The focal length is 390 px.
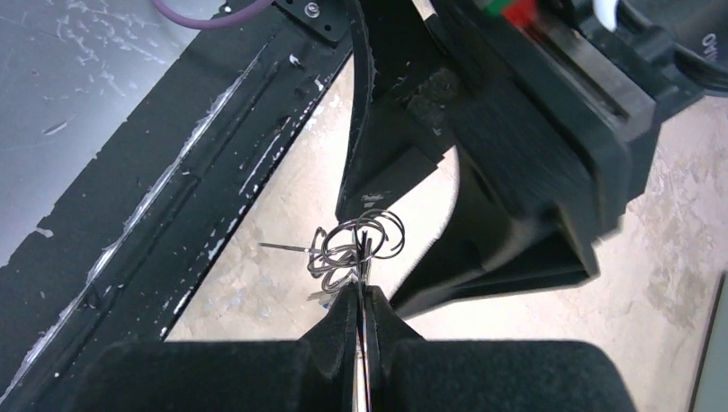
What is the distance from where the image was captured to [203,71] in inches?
12.58

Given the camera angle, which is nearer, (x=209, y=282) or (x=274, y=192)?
(x=209, y=282)

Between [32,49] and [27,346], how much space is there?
0.688 feet

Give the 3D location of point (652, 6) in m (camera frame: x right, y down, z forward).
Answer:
(0.063, -0.044, 0.085)

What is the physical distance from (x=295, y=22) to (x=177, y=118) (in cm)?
13.6

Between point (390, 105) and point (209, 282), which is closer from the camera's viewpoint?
point (390, 105)

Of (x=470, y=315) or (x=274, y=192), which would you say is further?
(x=470, y=315)

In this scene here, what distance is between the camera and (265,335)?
0.305 meters

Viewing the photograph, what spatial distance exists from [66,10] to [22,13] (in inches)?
1.06

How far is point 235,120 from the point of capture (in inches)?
12.82

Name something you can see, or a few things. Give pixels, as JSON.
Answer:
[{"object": "keyring", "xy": [379, 234]}]

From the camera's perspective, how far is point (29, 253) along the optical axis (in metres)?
0.264

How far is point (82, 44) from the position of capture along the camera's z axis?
0.296m

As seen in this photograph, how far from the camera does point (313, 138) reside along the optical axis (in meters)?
0.345

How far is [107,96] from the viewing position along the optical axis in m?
0.295

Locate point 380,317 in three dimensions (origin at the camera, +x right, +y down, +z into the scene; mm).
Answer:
(4, 29, 101)

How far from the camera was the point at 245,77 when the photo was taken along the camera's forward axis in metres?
0.332

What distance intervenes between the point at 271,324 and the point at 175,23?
0.256 meters
